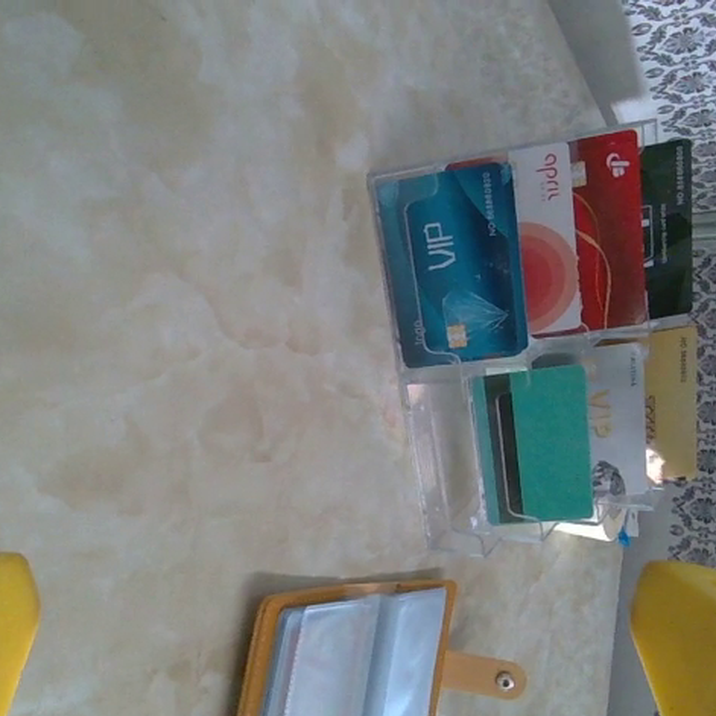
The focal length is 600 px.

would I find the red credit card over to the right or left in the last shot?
right
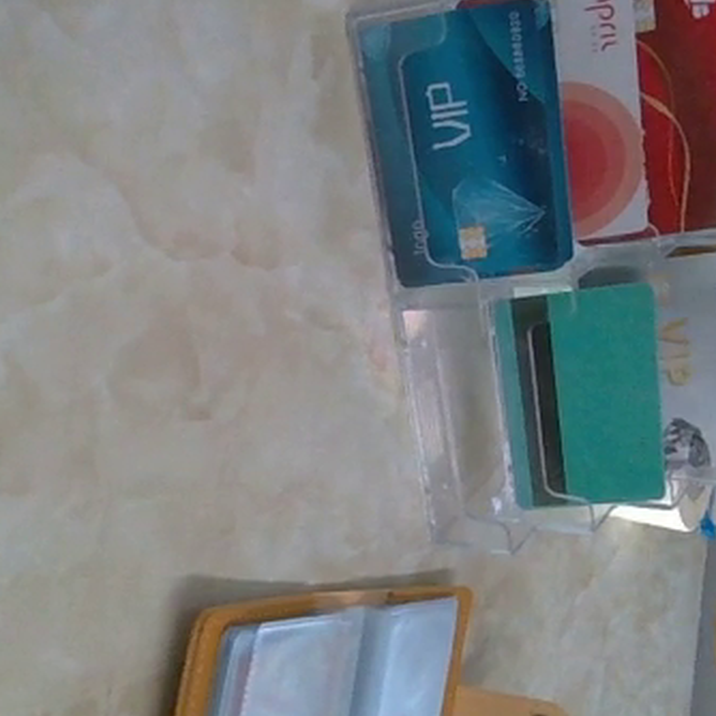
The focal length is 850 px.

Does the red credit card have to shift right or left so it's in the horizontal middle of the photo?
left
